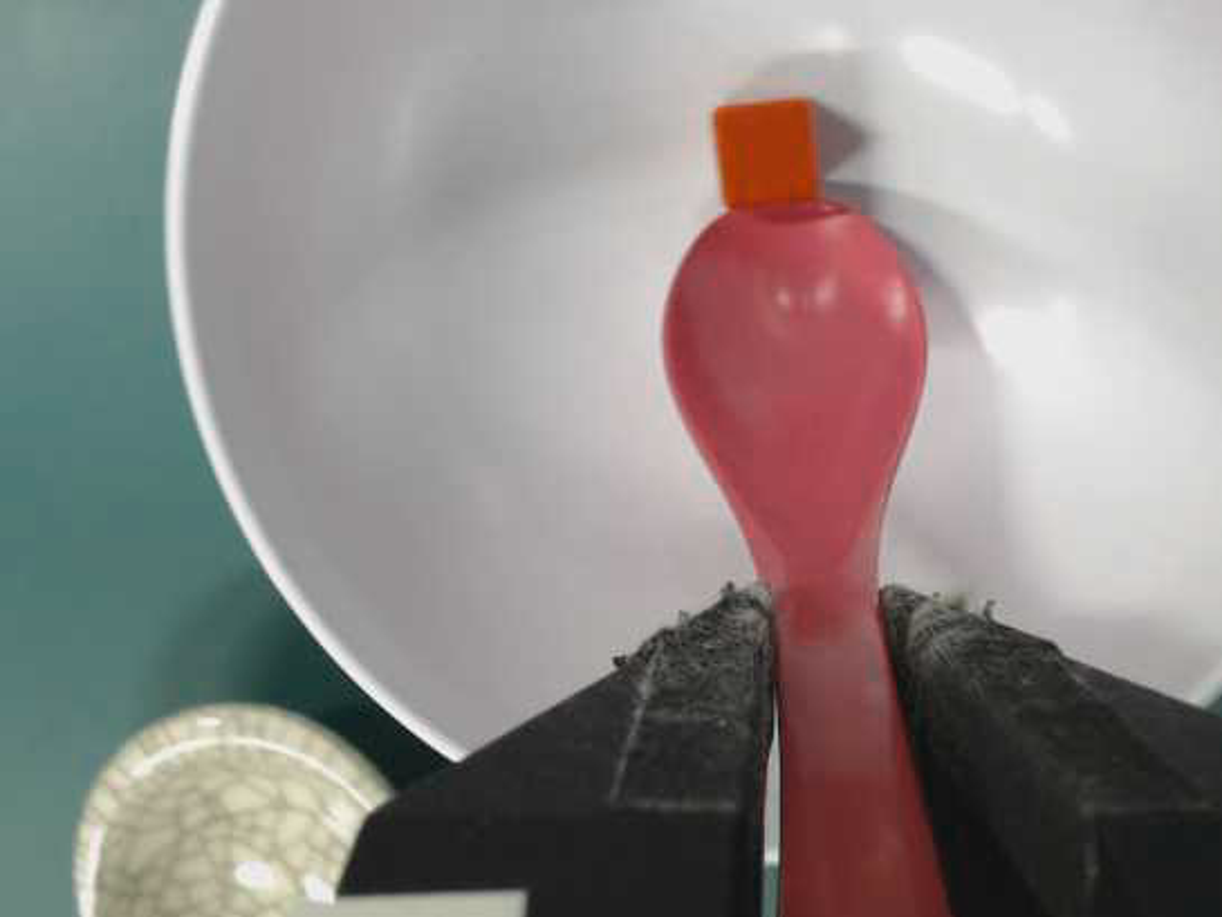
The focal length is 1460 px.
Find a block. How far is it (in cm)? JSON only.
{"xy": [765, 151], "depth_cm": 20.2}
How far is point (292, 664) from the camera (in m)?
0.262
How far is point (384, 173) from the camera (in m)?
0.207
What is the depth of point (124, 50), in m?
0.243
